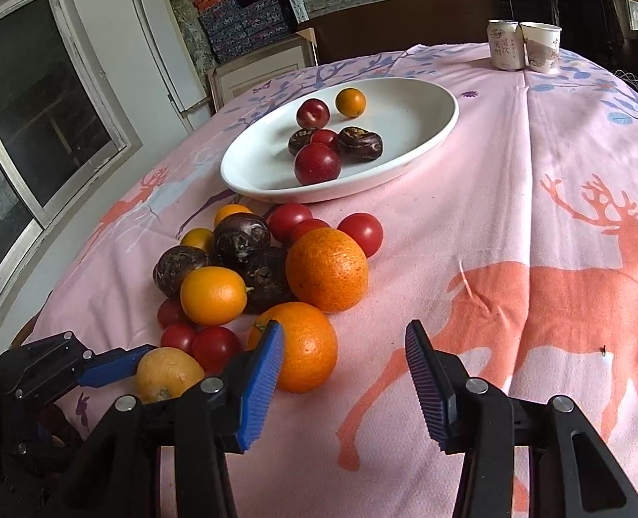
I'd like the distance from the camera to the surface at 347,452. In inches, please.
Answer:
about 4.4 in
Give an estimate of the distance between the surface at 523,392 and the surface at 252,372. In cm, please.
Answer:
about 11.2 cm
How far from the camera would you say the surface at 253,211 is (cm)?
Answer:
about 28.6 cm
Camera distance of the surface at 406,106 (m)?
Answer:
about 0.320 m
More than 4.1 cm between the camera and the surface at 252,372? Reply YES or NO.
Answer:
YES
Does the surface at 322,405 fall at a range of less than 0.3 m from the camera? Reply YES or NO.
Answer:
YES
